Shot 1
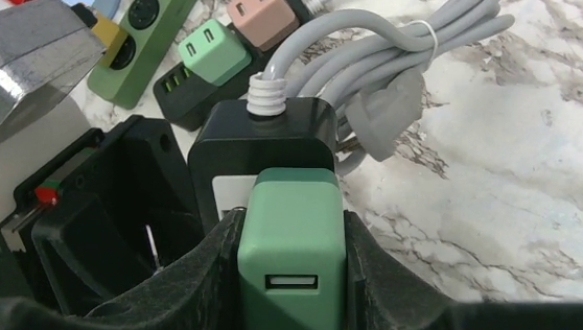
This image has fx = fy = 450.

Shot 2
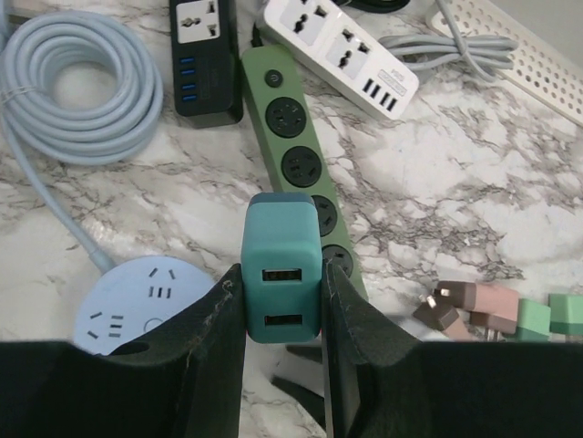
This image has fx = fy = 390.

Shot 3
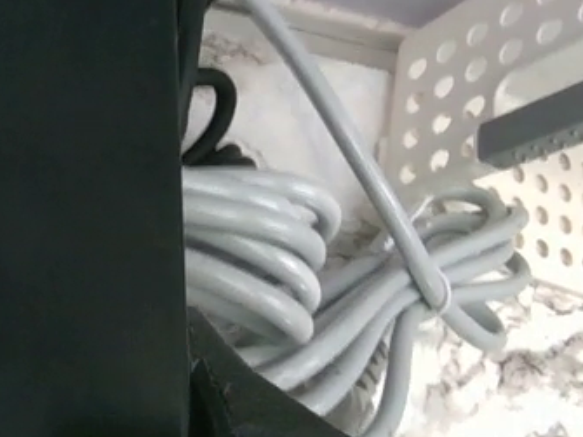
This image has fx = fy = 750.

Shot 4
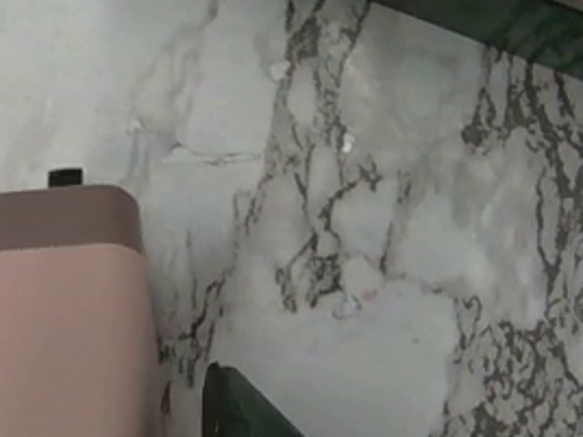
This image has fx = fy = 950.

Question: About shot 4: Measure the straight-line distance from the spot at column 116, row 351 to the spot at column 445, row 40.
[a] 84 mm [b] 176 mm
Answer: a

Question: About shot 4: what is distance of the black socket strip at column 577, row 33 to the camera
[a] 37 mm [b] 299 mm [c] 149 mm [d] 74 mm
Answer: c

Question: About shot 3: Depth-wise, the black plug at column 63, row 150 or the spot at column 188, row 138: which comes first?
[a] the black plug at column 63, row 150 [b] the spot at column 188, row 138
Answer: a

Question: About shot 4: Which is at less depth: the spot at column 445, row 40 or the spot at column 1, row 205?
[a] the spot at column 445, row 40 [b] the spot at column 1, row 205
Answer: b

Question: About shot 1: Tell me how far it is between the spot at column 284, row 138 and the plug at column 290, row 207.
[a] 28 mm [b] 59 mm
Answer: a

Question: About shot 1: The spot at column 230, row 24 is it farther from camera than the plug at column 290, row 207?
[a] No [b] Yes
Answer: b

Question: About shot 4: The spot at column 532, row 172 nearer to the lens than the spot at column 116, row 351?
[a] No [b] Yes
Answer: a

